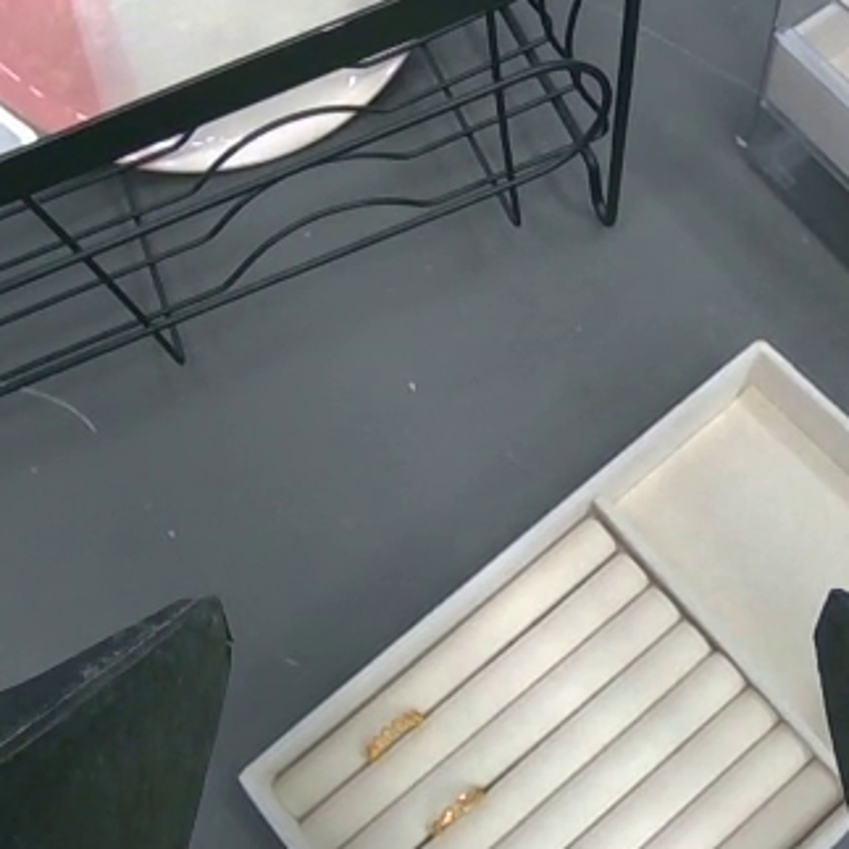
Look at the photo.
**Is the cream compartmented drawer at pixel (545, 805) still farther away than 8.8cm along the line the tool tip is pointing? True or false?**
false

